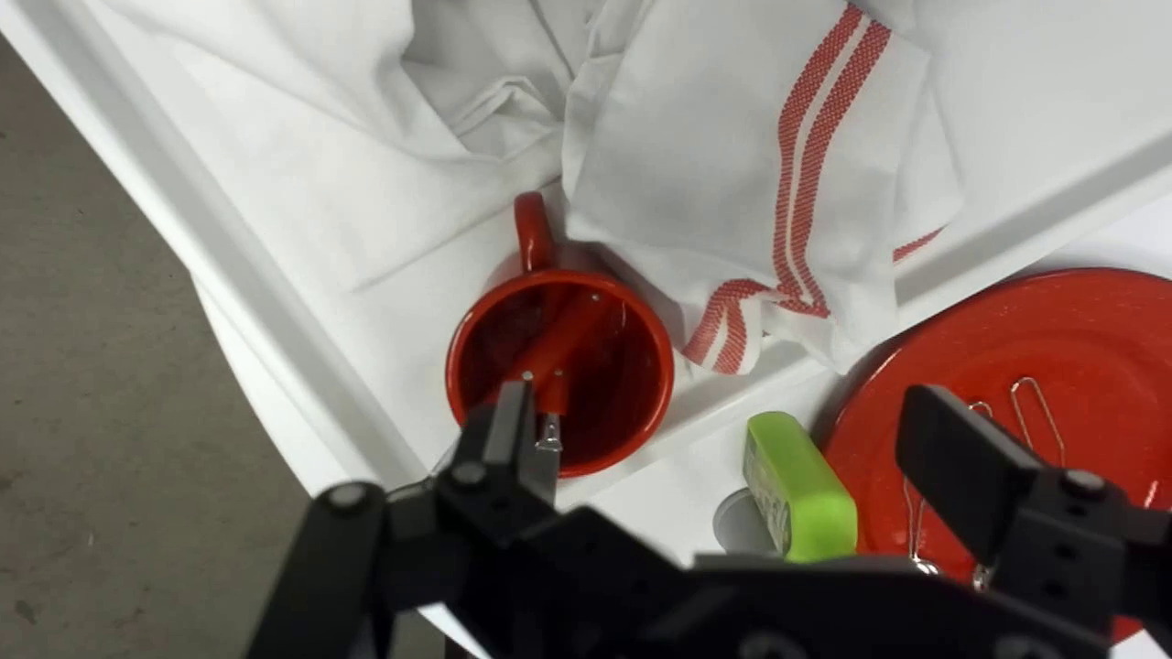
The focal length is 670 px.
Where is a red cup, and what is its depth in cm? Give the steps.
Location: (563, 326)
Edges: (480, 298), (670, 395)
Size in pixels = sqrt((670 - 480)**2 + (395 - 298)**2) = 213 px
Actual size ~ 8.4 cm
Depth = focal length * actual size / size in pixels = 670 * 8.4 / 213 = 26.4 cm
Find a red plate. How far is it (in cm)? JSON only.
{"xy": [1068, 328], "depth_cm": 35.2}
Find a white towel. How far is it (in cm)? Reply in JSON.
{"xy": [758, 181], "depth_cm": 24.1}
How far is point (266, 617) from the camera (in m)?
0.082
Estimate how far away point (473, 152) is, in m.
0.264
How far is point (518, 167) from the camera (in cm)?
30.5
